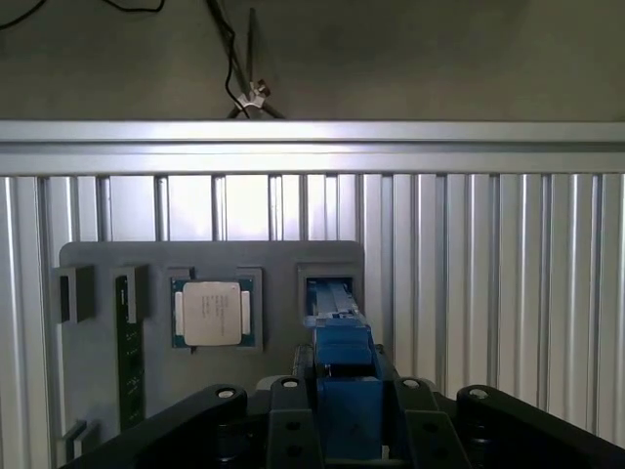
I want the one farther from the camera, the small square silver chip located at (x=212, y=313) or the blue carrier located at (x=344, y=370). Between the small square silver chip located at (x=212, y=313) and the blue carrier located at (x=344, y=370), the greater distance from the camera belongs to the small square silver chip.
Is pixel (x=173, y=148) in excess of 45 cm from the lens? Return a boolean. False
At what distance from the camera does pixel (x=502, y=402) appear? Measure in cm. The distance from the camera to pixel (x=502, y=402) is 9.7 cm.
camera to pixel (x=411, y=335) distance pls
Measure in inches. From the lens, pixel (x=411, y=335) is about 11.1 in away.
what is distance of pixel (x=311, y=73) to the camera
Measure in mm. The distance from the camera to pixel (x=311, y=73) is 1086 mm.
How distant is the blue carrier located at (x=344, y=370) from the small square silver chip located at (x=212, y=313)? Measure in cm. The distance separating the small square silver chip located at (x=212, y=313) and the blue carrier located at (x=344, y=370) is roughly 15.0 cm.
